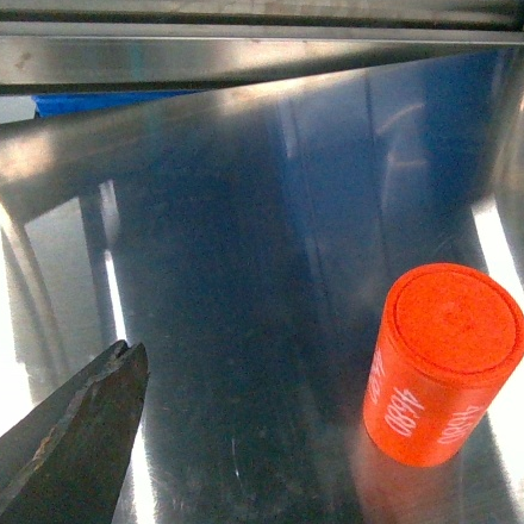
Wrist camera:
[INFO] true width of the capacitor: 4 centimeters
